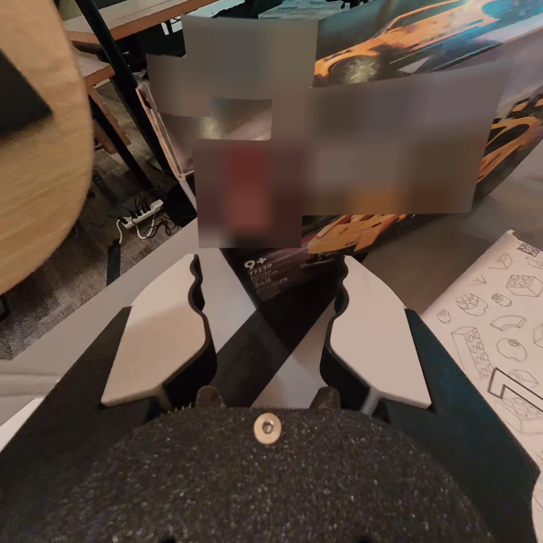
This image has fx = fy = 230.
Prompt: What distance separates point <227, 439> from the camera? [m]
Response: 0.047 m

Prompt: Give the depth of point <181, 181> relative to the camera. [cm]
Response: 9.6 cm

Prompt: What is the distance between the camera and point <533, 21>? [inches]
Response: 4.1 in

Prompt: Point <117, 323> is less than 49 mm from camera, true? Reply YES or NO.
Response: NO

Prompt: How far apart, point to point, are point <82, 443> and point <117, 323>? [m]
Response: 0.037 m

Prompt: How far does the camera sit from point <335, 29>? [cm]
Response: 12.3 cm

